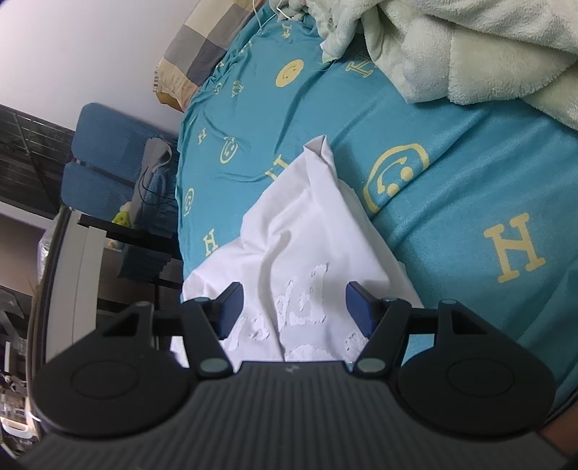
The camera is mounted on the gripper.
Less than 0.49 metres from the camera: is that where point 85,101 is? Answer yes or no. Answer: No.
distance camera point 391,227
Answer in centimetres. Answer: Around 22.2 centimetres.
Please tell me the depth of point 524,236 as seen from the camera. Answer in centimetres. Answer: Around 13.9 centimetres.
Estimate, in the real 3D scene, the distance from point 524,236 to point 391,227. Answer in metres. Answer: Around 0.116 metres.
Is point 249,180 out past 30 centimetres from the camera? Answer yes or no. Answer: Yes.
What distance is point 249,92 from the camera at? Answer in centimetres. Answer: Around 54.4 centimetres.
